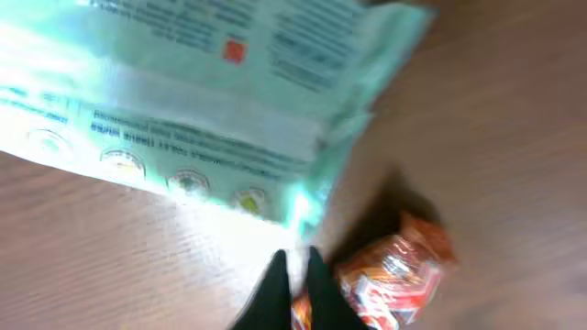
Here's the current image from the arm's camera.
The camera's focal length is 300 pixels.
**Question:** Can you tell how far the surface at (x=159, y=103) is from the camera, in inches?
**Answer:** roughly 3.9 in

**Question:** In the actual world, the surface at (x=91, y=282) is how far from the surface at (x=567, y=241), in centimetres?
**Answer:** roughly 24.3 cm

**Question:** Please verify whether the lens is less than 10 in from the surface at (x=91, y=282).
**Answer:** yes

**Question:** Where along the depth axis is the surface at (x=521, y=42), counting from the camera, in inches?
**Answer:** roughly 4.1 in

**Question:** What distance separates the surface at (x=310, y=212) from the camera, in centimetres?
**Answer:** roughly 12.7 cm

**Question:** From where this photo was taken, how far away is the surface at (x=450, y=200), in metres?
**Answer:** roughly 0.137 m

